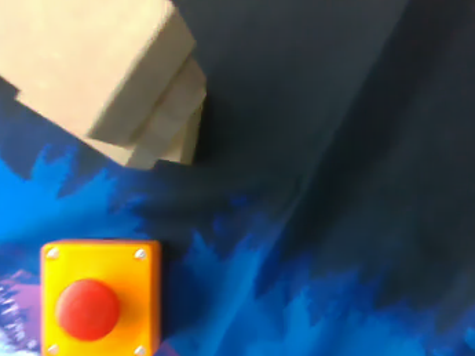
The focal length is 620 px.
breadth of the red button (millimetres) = 38
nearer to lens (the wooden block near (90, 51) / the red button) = wooden block
